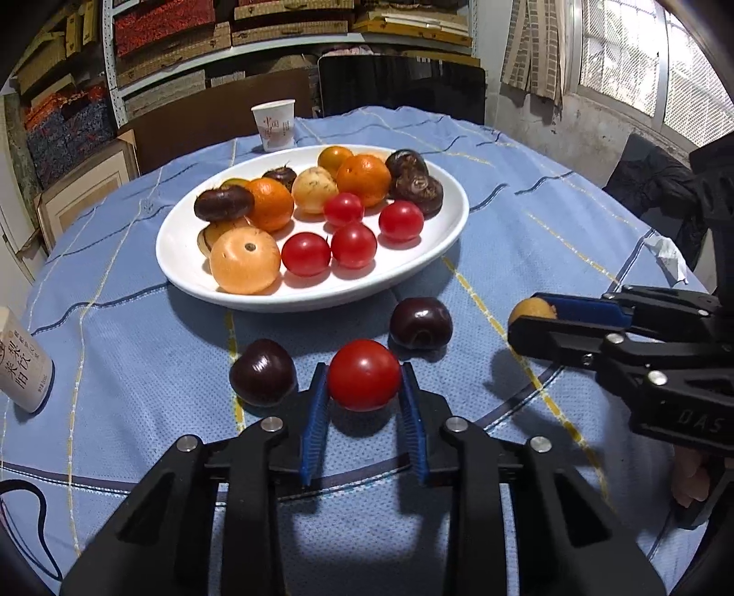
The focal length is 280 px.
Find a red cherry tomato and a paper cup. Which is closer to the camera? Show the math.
Red cherry tomato: pixel (364, 381), depth: about 10.4 cm
Paper cup: pixel (273, 124), depth: about 36.6 cm
Depths: 10.4 < 36.6
Answer: red cherry tomato
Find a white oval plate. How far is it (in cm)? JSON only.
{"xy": [183, 261], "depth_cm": 17.5}
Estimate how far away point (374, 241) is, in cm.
17.3
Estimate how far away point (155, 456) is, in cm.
10.0
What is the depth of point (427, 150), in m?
0.384
